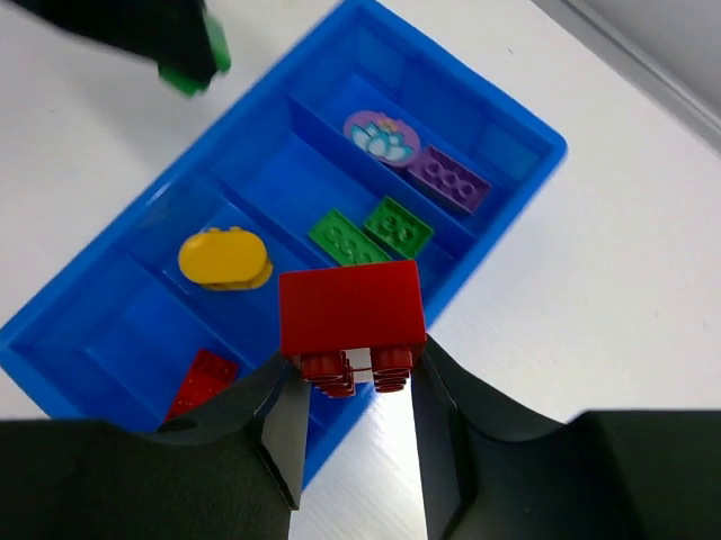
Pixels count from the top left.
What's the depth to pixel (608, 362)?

roughly 14.2 inches

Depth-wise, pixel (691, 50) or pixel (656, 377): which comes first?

pixel (656, 377)

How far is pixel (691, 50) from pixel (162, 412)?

roughly 22.5 inches

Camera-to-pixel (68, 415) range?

roughly 10.0 inches

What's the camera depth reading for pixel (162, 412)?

roughly 12.9 inches

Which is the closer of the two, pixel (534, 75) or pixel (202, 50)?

pixel (202, 50)

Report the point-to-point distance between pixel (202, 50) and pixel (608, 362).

roughly 14.2 inches

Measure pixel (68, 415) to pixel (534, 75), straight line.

roughly 18.0 inches

